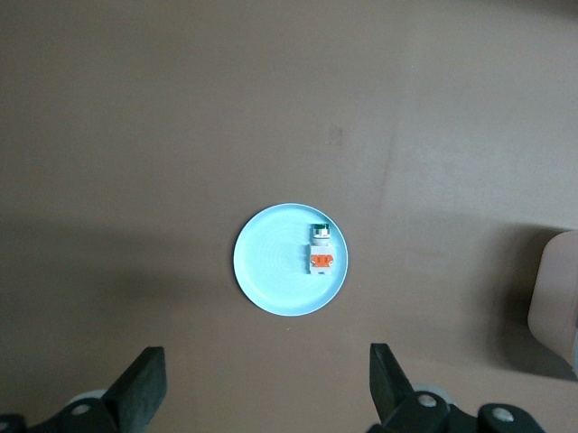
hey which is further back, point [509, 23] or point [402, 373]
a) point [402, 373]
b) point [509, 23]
b
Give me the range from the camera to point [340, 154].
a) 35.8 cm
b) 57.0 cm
b
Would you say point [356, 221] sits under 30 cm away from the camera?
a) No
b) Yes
a
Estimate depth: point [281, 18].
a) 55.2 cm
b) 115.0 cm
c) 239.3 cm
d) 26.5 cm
a
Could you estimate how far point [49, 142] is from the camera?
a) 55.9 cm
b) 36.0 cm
a
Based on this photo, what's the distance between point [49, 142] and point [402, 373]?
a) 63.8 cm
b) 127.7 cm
a
